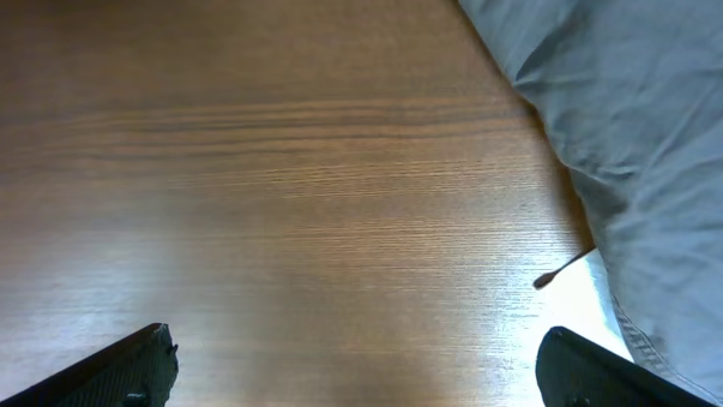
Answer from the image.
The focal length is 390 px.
The estimated depth of the spot at pixel (185, 89) from the camera is 11.5 in.
Comparing the spot at pixel (615, 109) and the spot at pixel (513, 127), the more distant object is the spot at pixel (513, 127).
In camera coordinates, the spot at pixel (204, 93) has a depth of 11.5 in.
The camera depth at the spot at pixel (608, 109) is 8.5 in.
The distance between the lens and the spot at pixel (464, 360) is 12.8 in.
The estimated distance from the spot at pixel (608, 109) to the spot at pixel (464, 360) is 8.6 in.
The distance between the lens and the spot at pixel (212, 115) is 11.6 in.
